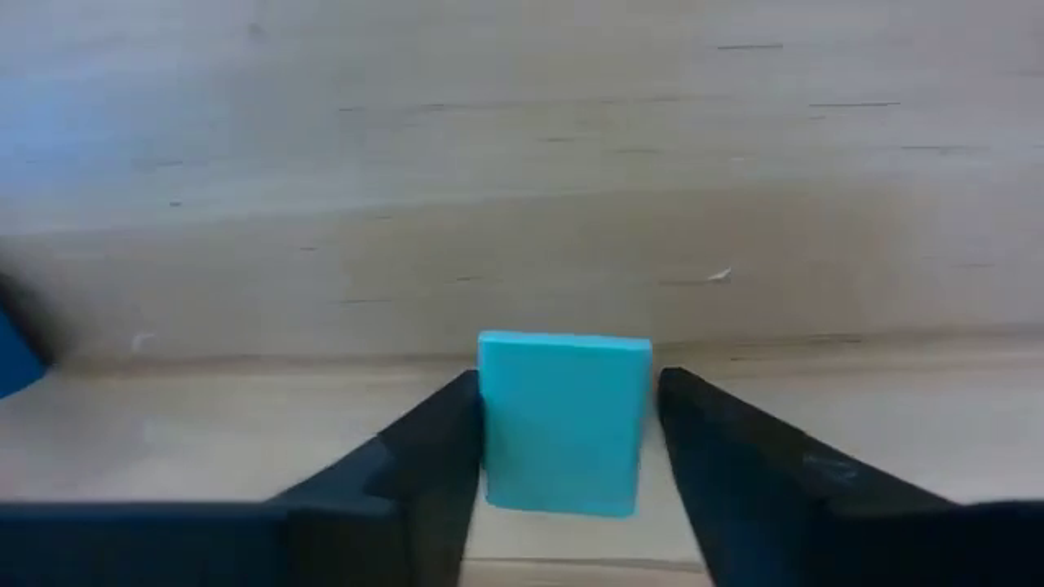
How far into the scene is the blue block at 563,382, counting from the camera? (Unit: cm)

8.9 centimeters.

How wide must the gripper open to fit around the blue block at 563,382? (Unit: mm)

27 millimeters.

